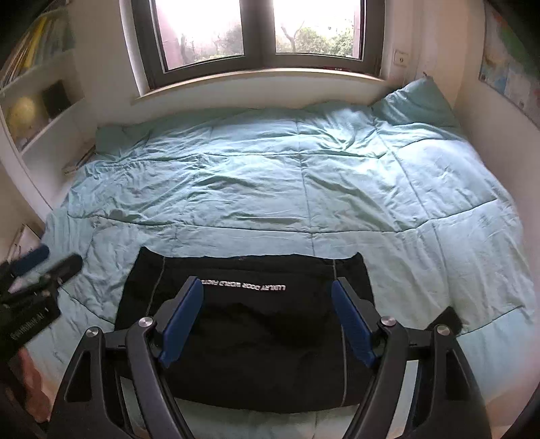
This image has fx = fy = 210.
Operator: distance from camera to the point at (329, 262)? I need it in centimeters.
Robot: 39.2
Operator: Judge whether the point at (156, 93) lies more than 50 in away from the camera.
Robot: no
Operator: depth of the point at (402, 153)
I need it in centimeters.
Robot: 58.2
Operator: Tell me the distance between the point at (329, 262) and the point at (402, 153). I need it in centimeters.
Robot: 50.4
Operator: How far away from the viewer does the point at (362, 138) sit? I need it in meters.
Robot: 0.716
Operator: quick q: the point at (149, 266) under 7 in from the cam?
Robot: no
